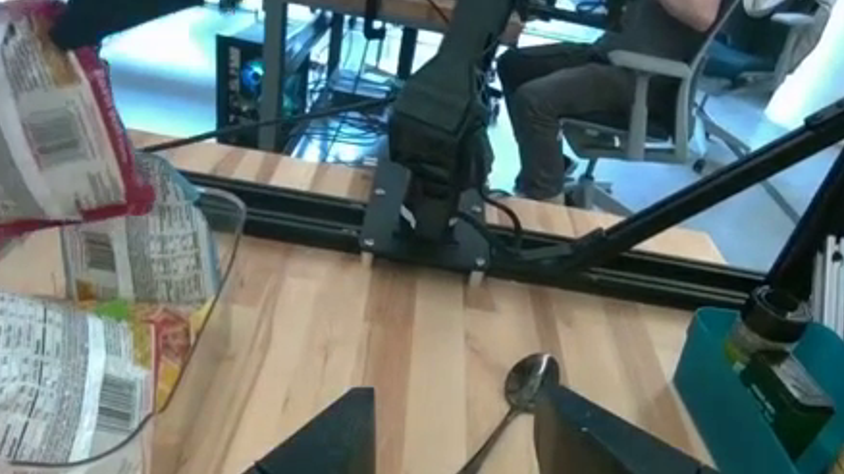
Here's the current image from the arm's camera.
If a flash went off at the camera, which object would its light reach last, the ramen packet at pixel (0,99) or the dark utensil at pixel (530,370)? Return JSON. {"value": "the dark utensil"}
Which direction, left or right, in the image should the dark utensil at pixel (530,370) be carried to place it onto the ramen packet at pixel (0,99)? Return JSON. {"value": "left"}
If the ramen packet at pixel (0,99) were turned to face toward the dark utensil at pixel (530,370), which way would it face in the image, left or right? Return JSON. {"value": "right"}
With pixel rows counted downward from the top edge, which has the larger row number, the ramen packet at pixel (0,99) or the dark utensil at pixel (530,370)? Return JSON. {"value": "the dark utensil"}
